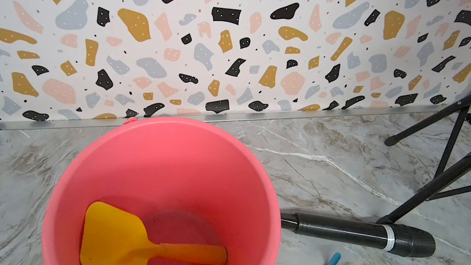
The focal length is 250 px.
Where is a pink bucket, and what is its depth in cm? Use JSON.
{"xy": [170, 161], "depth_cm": 33.0}
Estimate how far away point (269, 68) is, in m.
0.523
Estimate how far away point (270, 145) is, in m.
0.515
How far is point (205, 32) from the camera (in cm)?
45.3
